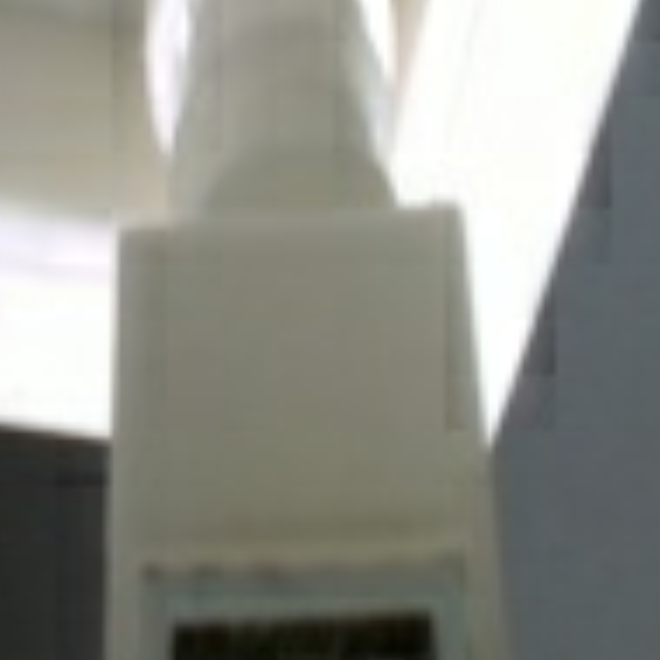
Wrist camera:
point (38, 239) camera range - 0.153 metres
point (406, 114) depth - 0.151 metres
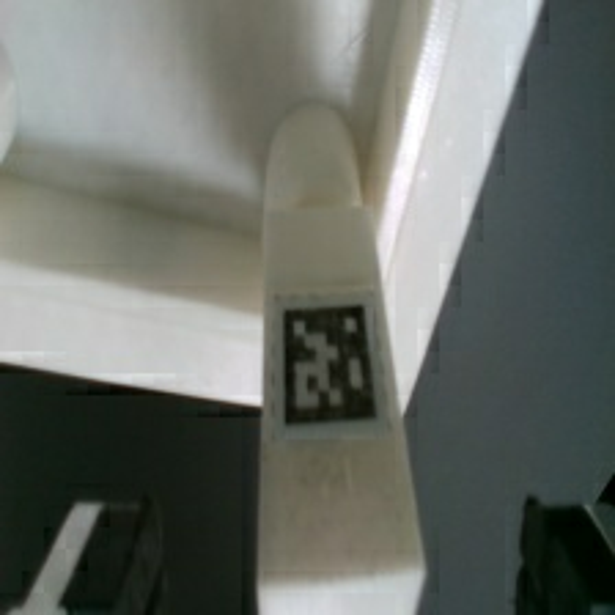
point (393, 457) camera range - 0.087 metres
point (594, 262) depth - 0.182 metres
